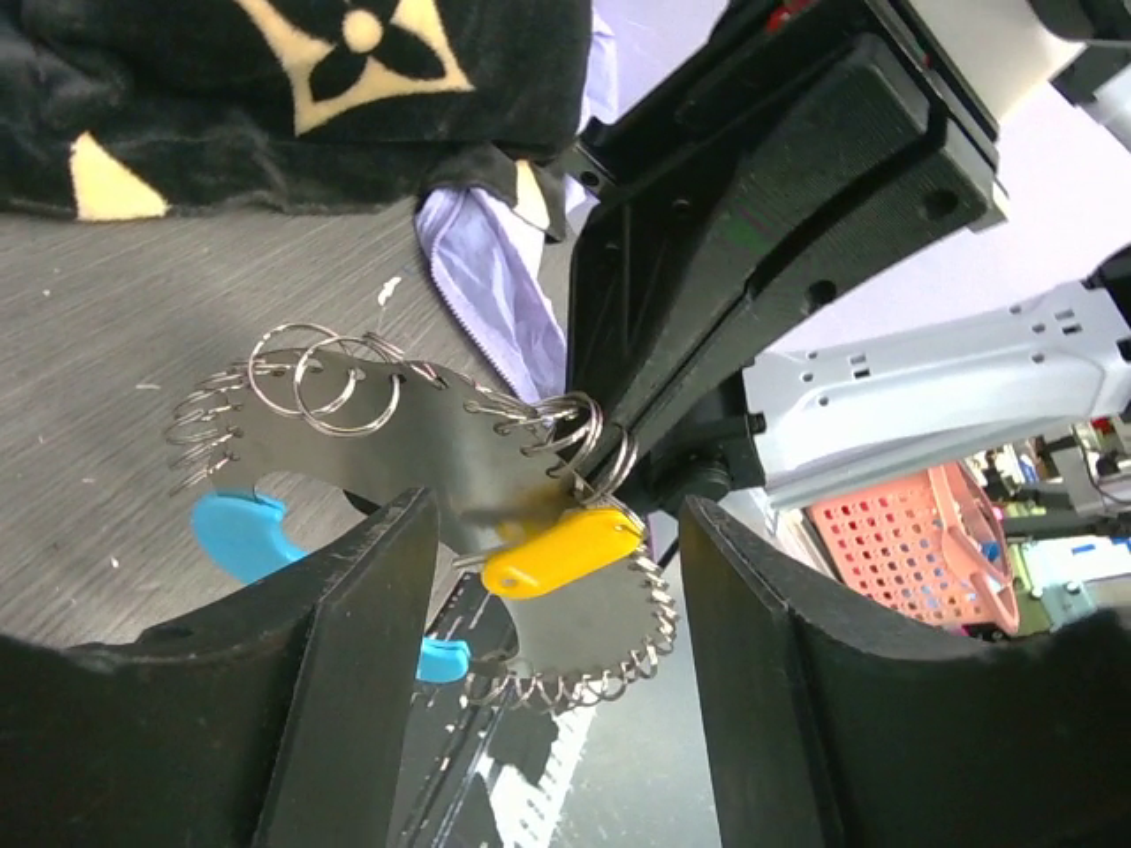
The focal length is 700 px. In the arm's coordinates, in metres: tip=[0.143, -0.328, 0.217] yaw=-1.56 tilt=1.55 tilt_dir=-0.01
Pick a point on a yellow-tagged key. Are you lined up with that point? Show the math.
Yellow-tagged key: at (562, 550)
Going straight down, the gripper lands at: (148, 690)
Error right in the picture ≈ 0.030 m
Error up in the picture ≈ 0.010 m
Picture right, in the arm's axes = (cos(yaw), sin(yaw)) = (cos(-1.56), sin(-1.56)) = (0.011, -1.000)
Picture up, in the arm's axes = (-sin(yaw), cos(yaw)) = (1.000, 0.011)
Move = error right × picture right + error up × picture up = 0.030 × (0.011, -1.000) + 0.010 × (1.000, 0.011) = (0.010, -0.030) m
Target = tip + move = (0.143, -0.328) + (0.010, -0.030) = (0.153, -0.358) m
Distance to move = √(0.010² + (-0.030)²) = 0.032 m
Lined up (within 0.02 m)? 0.032 ≥ 0.02, so no
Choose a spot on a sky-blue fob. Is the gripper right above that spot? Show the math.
Sky-blue fob: at (241, 534)
Going straight down, the gripper lands at: (148, 690)
Error right in the picture ≈ -0.022 m, after correcting for the viewing angle (in raw pixels, the point is right of the landing spot)
Error up in the picture ≈ 0.021 m
Picture right, in the arm's axes = (cos(yaw), sin(yaw)) = (cos(-1.56), sin(-1.56)) = (0.011, -1.000)
Picture up, in the arm's axes = (-sin(yaw), cos(yaw)) = (1.000, 0.011)
Move = error right × picture right + error up × picture up = -0.022 × (0.011, -1.000) + 0.021 × (1.000, 0.011) = (0.021, 0.022) m
Target = tip + move = (0.143, -0.328) + (0.021, 0.022) = (0.164, -0.306) m
Distance to move = √(0.021² + 0.022²) = 0.030 m
Lined up (within 0.02 m)? 0.030 ≥ 0.02, so no
